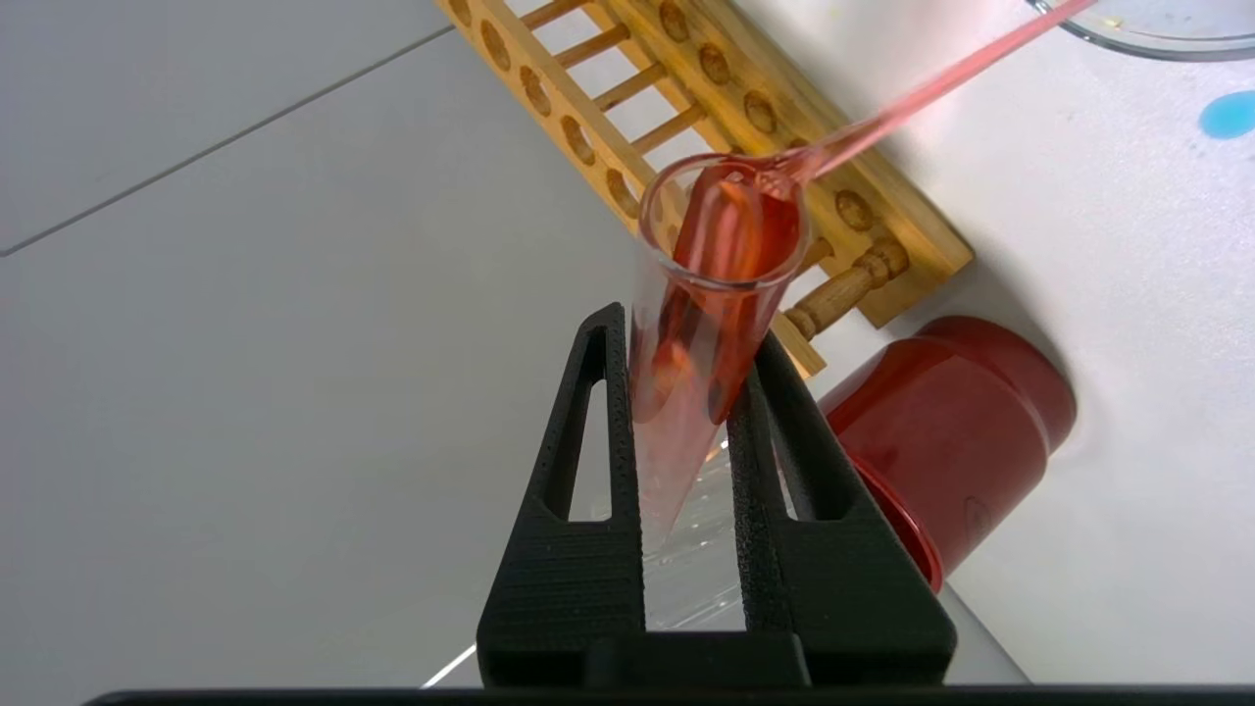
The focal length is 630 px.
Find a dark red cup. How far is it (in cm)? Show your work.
Pixel: (952, 413)
Edge pixels: (890, 344), (1016, 505)
Size in pixels = sqrt((1016 - 890)^2 + (505 - 344)^2) = 204 px
True size: about 7.3 cm
Distance = focal length * true size / size in pixels = 630 * 7.3 / 204 = 22.5 cm
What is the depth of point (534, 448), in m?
0.419
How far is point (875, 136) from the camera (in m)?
0.231
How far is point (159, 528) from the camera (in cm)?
38.2
